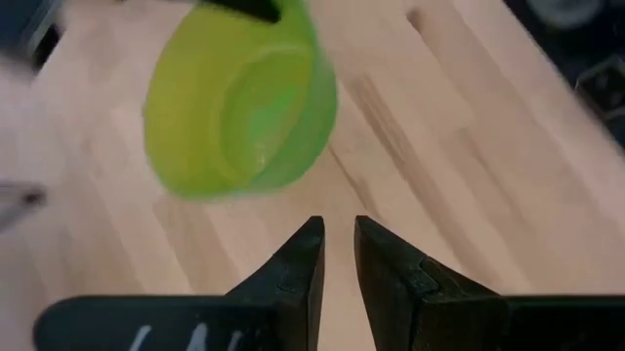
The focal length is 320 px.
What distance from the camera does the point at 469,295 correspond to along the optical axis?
0.058 m

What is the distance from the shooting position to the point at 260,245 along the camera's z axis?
31.2cm

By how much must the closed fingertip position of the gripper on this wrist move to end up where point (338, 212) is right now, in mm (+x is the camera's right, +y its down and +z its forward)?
(13, 13, 199)

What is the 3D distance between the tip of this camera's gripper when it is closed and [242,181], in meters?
0.102

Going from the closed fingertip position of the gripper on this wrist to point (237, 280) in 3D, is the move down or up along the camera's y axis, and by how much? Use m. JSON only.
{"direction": "down", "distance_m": 0.081}

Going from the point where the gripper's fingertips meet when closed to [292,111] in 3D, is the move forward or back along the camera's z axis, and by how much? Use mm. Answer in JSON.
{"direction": "forward", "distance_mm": 85}

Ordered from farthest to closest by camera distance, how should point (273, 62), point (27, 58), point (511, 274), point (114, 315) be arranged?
point (511, 274) > point (273, 62) > point (27, 58) > point (114, 315)

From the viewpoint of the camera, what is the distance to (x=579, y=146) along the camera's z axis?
0.969 ft

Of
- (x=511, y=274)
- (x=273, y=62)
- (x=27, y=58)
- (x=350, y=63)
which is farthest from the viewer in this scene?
(x=350, y=63)

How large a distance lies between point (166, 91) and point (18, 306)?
1.032 feet

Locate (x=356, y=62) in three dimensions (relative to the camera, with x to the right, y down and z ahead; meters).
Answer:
(0.043, -0.121, 0.328)

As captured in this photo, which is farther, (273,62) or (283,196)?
(283,196)

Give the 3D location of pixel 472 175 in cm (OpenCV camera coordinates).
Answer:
(15.0, -0.3, 30.2)

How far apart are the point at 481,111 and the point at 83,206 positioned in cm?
42.4

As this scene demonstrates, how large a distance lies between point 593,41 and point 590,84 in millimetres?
61

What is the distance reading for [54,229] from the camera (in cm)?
33.5

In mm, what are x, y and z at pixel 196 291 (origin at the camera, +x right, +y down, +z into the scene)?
(-117, 111, 311)

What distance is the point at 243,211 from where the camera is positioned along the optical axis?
317mm

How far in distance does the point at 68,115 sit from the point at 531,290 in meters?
0.508

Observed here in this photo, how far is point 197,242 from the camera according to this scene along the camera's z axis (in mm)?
318

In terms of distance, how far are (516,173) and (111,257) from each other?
41.1 cm

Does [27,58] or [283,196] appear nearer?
[27,58]

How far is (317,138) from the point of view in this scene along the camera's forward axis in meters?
0.173

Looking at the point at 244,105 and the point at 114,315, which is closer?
the point at 114,315

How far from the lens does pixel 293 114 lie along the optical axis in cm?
19.5

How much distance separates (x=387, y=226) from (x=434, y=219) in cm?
4.5

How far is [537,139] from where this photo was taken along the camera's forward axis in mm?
300
